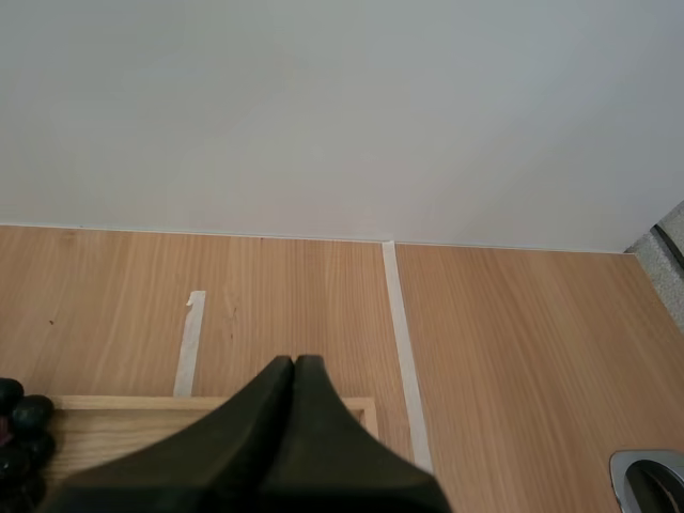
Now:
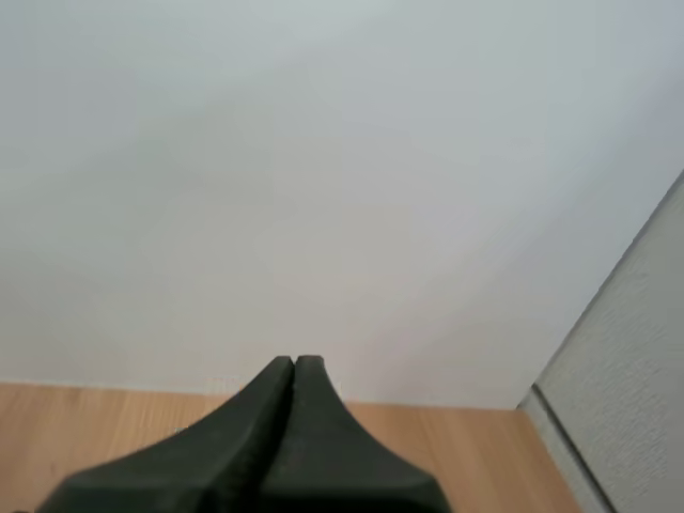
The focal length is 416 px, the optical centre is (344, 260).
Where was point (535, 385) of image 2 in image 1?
[658, 226]
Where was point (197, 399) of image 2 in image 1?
[219, 239]
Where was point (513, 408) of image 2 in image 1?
[619, 253]
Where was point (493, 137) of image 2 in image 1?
out of view
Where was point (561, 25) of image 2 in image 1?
out of view
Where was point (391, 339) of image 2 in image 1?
[473, 156]
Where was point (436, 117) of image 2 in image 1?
out of view
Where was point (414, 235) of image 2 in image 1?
out of view
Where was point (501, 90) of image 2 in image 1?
out of view
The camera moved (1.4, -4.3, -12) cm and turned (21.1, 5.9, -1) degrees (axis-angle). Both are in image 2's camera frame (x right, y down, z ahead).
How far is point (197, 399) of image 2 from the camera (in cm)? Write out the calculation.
In image 1: (219, 239)
Lens distortion: small
Corrected for the turn = (219, 239) rotated by (-21.1, -5.9, 1) degrees = (161, 396)
Disparity in x = 161 - 197 = -36 px
Pixels from centre = 161 - 344 = -183 px
Depth = (focal length · move right - pixels from centre · move ahead) / disparity = (416 · 1.4 - (-183) · (-12)) / (-36) = (582.4 - 2196) / (-36) = -1613.6 / (-36) = 44.8 cm
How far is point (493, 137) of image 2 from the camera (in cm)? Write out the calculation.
In image 1: out of view, so can't triangulate
Depth ≈ 33.4 cm
